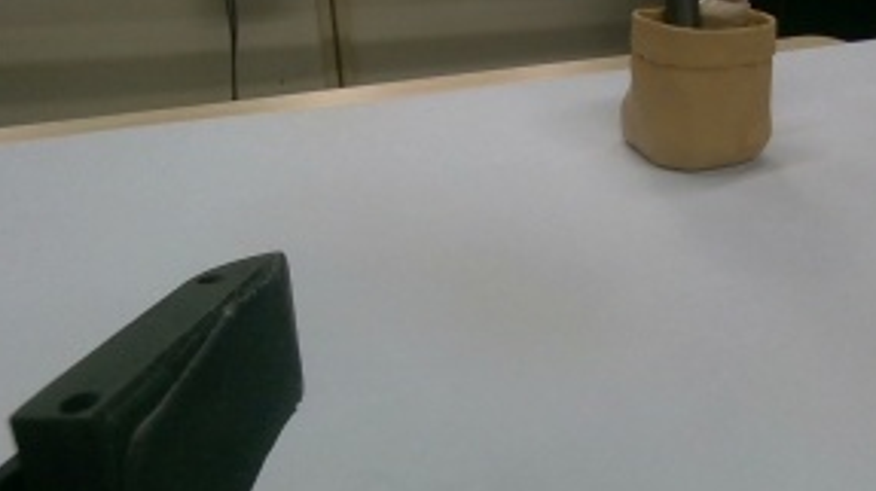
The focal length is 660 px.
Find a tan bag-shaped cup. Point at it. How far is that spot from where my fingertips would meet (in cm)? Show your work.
Where the fingertips would meet: at (600, 272), depth ≈ 11.2 cm
Tan bag-shaped cup: at (694, 105), depth ≈ 34.2 cm
Ahead = object depth − fingertip depth = 34.2 − 11.2 = 23.0 cm
Right of the fingertips ≈ 7.1 cm
Down from the fingertips ≈ -7.3 cm
Total distance = √(ahead² + right² + down²) = √(23.0² + 7.1² + (-7.3)²) = 25.2 cm
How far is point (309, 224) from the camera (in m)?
0.297
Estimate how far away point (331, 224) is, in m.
0.298
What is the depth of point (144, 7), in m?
1.227
